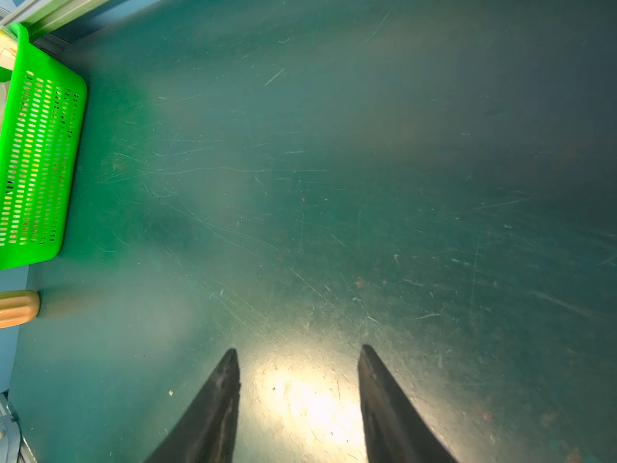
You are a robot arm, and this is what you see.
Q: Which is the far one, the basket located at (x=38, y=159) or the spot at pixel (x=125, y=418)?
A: The basket located at (x=38, y=159).
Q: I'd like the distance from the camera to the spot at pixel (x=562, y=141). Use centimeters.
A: 15.1 cm.
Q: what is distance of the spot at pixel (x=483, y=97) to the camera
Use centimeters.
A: 16.8 cm.
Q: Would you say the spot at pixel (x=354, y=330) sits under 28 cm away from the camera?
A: Yes.
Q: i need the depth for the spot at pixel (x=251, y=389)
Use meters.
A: 0.233 m.
